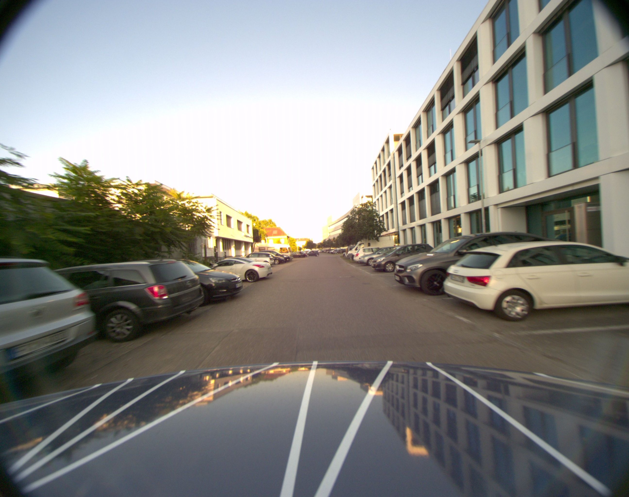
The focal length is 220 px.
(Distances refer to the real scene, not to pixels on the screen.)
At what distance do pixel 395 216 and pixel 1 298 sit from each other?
32.1m

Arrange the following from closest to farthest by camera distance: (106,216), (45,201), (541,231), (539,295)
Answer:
(539,295)
(45,201)
(106,216)
(541,231)

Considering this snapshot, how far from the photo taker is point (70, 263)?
6.53 metres

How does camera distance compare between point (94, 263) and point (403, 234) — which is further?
point (403, 234)

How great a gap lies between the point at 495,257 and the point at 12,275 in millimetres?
7540

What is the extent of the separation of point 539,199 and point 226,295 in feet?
44.0

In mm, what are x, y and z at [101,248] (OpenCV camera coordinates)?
(-6740, -91, 6948)

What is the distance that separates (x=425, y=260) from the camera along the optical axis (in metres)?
7.07

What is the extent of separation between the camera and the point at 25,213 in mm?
5630

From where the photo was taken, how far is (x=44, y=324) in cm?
247

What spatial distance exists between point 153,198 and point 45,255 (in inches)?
157

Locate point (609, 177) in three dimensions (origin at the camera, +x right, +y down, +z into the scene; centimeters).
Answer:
(946, -236, 711)

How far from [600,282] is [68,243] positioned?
11301 millimetres

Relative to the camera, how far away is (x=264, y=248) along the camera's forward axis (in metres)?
31.5

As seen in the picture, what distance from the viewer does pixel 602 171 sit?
7.27 m

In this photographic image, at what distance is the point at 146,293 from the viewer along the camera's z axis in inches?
161

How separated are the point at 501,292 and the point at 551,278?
3.01 ft

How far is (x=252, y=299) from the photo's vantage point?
25.2 ft

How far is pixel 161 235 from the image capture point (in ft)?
28.6

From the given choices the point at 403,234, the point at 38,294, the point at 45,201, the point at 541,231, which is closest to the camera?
the point at 38,294

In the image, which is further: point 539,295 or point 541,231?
point 541,231

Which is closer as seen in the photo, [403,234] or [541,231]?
[541,231]

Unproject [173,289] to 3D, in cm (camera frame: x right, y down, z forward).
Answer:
(-292, 80, 453)
